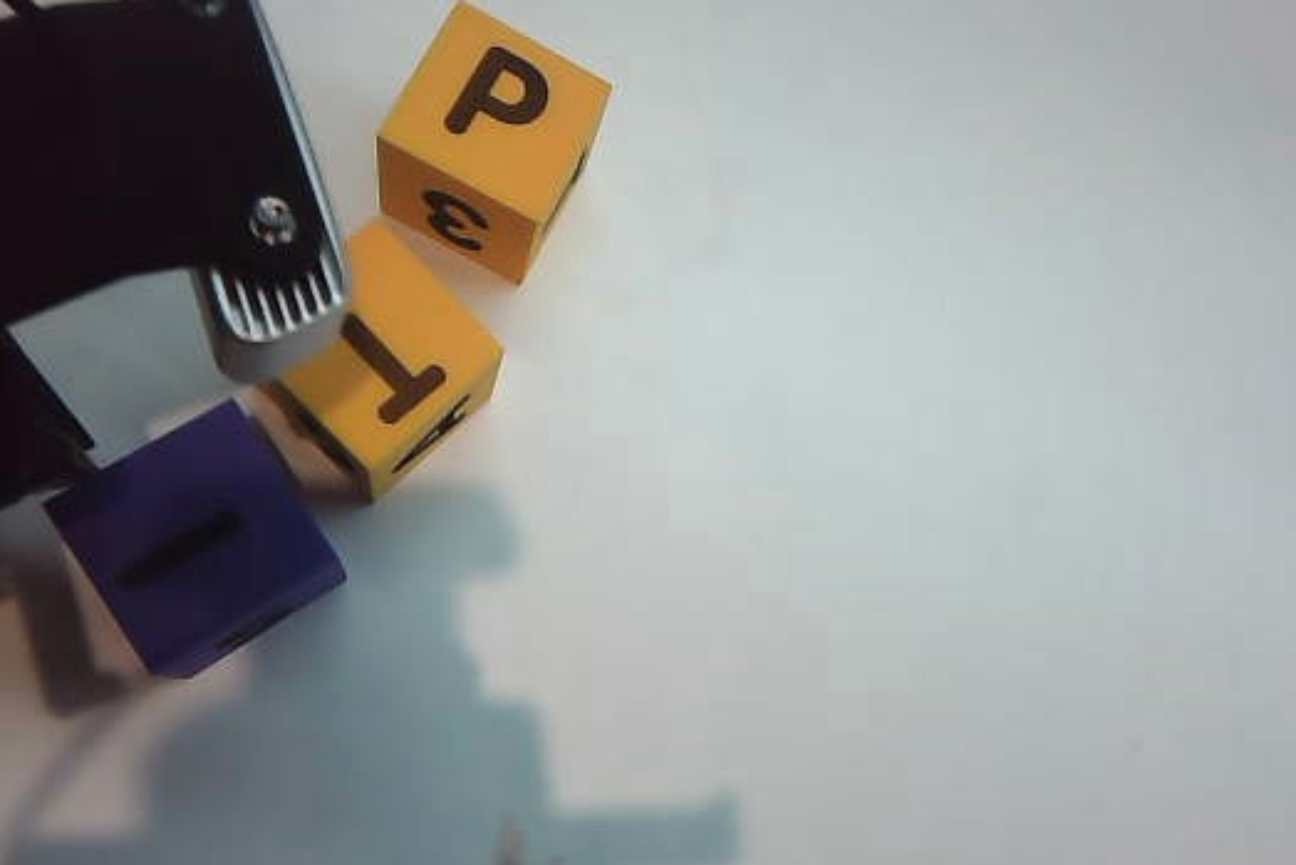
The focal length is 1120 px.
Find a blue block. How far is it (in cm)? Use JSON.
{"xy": [197, 541], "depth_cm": 28.1}
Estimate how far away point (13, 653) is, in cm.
31.2
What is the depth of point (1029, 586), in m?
0.381
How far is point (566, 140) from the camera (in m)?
0.324
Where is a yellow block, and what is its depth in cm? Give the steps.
Pixel: (489, 132)
Edges: (433, 236), (538, 45)
Size in the image = √((538 - 433)² + (236 - 45)²) = 218 px
Physical size ≈ 6.6 cm
Depth = focal length × physical size / size in the image = 1120 × 6.6 / 218 = 33.9 cm
